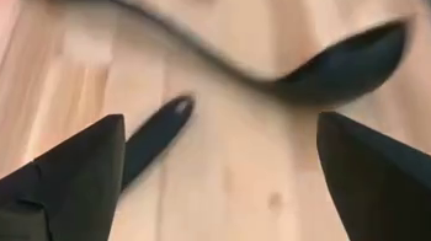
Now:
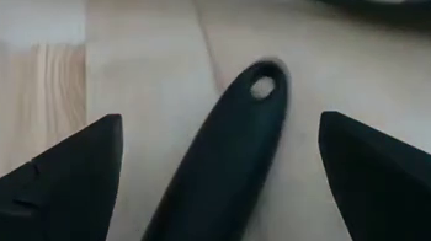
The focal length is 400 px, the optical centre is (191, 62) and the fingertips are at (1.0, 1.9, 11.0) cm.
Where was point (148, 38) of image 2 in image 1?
[139, 71]
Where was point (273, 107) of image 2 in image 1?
[182, 117]
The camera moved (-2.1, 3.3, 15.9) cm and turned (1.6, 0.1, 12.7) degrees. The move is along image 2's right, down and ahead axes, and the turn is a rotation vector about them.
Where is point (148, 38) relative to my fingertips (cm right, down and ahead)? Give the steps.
Match in image 1: (139, 71)
Lens distortion: small
Corrected for the turn = (139, 71) rotated by (-1.6, -0.1, -12.7) degrees = (143, 93)
Shift in y = 93 − 38 = 55 px
Pixels from centre = 93 − 62 = 31 px
Depth = (focal length × move down − pixels from centre × move ahead) ÷ shift = (400 × 3.3 − 31 × 15.9) ÷ 55 = (1320 − 492.9) ÷ 55 = 827.1 ÷ 55 = 15.0 cm
Right of the camera = (x − centre x) × depth ÷ focal length = (148 − 191) × 15.0 ÷ 400 = -1.6 cm
Down from the camera = (y − centre y) × depth ÷ focal length = (38 − 62) × 15.0 ÷ 400 = -0.9 cm
From the fingertips = (right, down, depth) − fingertips = (-1.6, -0.9, 15.0) − (1.0, 1.9, 11.0) = (-2.6, -2.8, 4.0) cm
Between the fingers? no
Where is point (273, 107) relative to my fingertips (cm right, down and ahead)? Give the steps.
Match in image 1: (182, 117)
Lens distortion: small
Corrected for the turn = (182, 117) rotated by (-1.6, -0.1, -12.7) degrees = (195, 129)
Shift in x = 195 − 273 = -78 px
Pixels from centre = 195 − 191 = 4 px
Depth = (focal length × move right − pixels from centre × move ahead) ÷ shift = (400 × (-2.1) − 4 × 15.9) ÷ (-78) = (-840 − 63.6) ÷ (-78) = -903.6 ÷ (-78) = 11.6 cm
Right of the camera = (x − centre x) × depth ÷ focal length = (273 − 191) × 11.6 ÷ 400 = 2.4 cm
Down from the camera = (y − centre y) × depth ÷ focal length = (107 − 62) × 11.6 ÷ 400 = 1.3 cm
From the fingertips = (right, down, depth) − fingertips = (2.4, 1.3, 11.6) − (1.0, 1.9, 11.0) = (1.4, -0.6, 0.6) cm
Between the fingers? maybe
